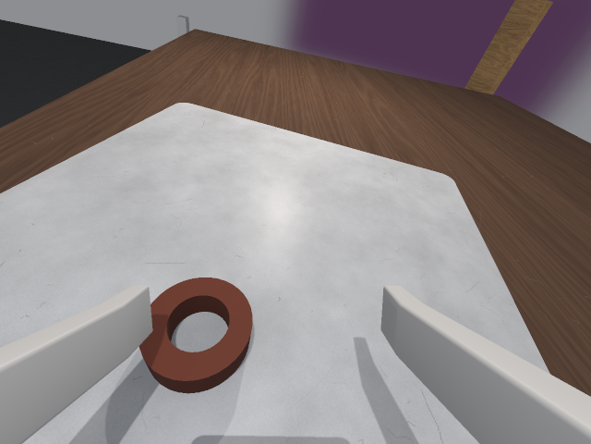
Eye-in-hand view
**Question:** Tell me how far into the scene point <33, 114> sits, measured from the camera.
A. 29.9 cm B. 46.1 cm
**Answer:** A.

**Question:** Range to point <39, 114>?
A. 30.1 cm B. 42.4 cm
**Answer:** A.

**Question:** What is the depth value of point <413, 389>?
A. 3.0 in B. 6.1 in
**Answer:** B.

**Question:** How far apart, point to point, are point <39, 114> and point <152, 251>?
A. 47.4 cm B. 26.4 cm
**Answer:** B.

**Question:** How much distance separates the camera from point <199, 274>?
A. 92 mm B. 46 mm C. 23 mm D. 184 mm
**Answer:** D.

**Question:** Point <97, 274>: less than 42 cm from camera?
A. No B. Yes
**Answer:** B.

